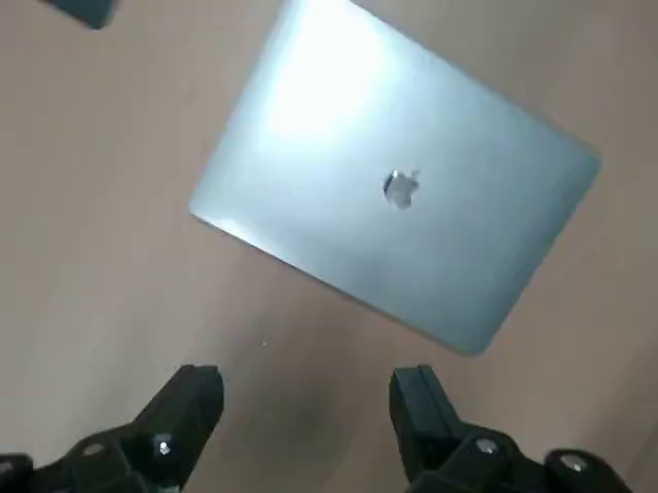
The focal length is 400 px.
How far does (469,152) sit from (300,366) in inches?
9.78

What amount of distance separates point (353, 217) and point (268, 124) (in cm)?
10.6

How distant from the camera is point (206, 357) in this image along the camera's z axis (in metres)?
0.375

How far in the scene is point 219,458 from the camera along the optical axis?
1.302 ft

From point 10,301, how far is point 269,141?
0.275 meters

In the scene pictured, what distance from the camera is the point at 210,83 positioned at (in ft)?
1.074

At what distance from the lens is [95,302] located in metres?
0.359

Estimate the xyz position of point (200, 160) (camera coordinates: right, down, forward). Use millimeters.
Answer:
(-112, -77, 339)

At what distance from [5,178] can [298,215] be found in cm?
25.0

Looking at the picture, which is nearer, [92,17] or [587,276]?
[92,17]

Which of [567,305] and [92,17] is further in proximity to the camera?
[567,305]

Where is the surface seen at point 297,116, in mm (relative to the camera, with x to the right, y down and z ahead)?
(-29, -112, 330)

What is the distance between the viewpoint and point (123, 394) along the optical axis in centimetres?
37.8

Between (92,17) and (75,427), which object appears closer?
(92,17)

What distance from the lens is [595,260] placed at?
37.4 cm

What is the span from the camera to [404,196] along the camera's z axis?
34.6cm

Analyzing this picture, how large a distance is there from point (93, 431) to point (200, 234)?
22.8 cm

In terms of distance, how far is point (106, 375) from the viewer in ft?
1.226

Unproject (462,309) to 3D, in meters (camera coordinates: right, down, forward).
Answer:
(0.122, 0.055, 0.372)

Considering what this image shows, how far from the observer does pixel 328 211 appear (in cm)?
34.8

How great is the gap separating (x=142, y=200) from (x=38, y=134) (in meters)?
0.098
